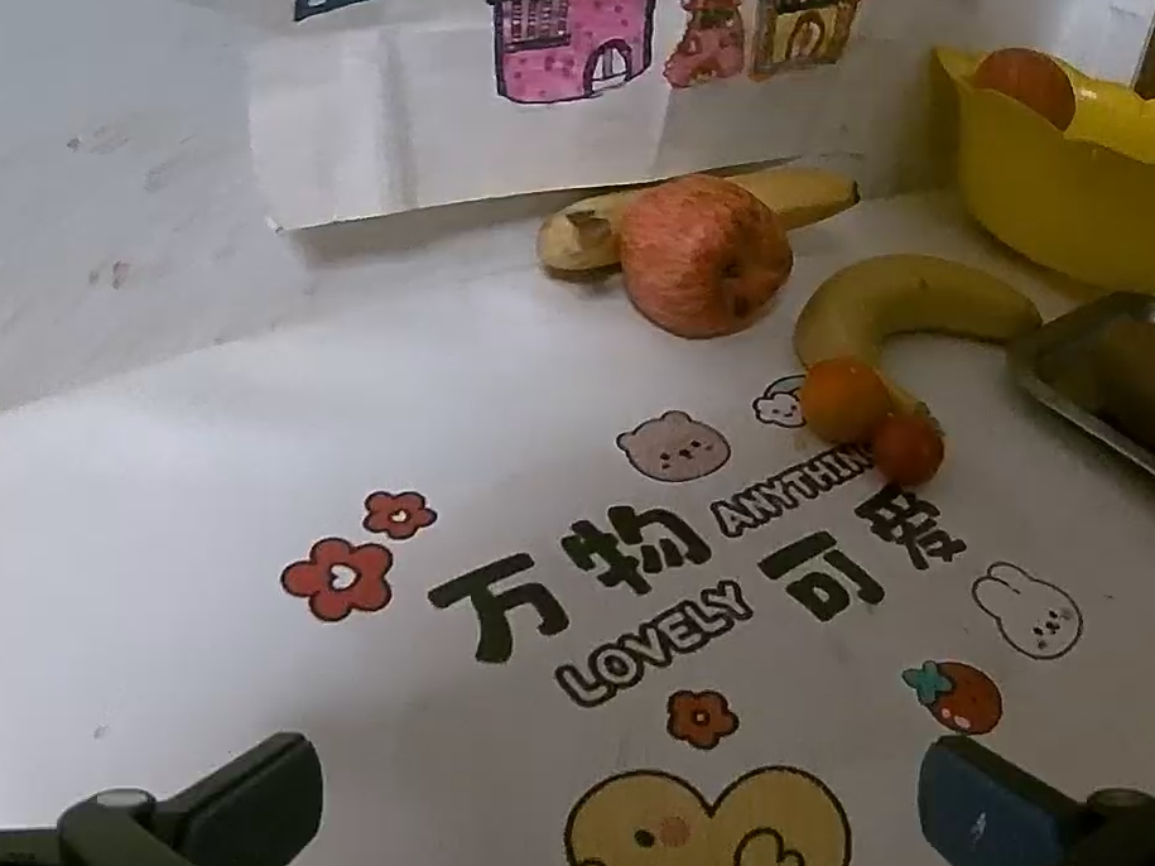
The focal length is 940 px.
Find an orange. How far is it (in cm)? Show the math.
Position in the image: (847, 400)
Edge pixels: (808, 369), (874, 427)
Size in pixels = √((874 − 808)² + (427 − 369)²) = 88 px
Actual size ≈ 3.2 cm
Depth = focal length × actual size ÷ size in pixels = 940 × 3.2 ÷ 88 = 34.2 cm
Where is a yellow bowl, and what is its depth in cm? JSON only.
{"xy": [1134, 196], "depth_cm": 41.0}
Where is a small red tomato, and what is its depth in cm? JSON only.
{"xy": [910, 446], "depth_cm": 31.9}
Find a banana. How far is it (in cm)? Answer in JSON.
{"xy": [875, 298], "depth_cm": 37.8}
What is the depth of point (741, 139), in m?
0.437
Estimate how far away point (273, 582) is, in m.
0.251
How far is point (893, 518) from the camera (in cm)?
31.6
